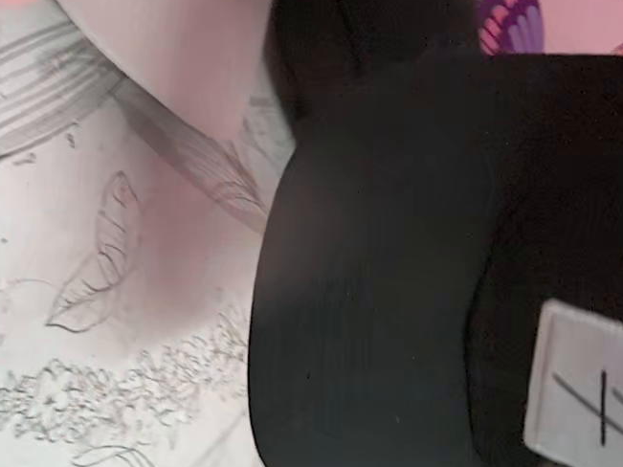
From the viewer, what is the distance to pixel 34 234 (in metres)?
0.223

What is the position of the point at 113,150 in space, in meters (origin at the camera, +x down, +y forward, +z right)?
(-0.032, 0.256, -0.083)

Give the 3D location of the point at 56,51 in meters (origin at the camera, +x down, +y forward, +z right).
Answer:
(-0.064, 0.226, -0.097)

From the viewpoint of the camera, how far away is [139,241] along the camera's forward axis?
0.896 ft

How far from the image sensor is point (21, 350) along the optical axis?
22.1 cm

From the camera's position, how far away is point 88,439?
0.253 metres

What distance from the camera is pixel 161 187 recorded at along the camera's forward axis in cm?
28.5

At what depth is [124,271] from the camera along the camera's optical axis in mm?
266

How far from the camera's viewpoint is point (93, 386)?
0.253m

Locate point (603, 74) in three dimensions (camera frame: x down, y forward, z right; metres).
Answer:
(-0.046, 0.202, 0.085)

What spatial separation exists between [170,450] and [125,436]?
3.2 centimetres

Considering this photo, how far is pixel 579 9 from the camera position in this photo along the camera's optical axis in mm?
728

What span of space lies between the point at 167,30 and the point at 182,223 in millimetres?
86

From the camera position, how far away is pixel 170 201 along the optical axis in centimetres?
29.1

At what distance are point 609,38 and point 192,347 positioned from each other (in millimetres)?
605
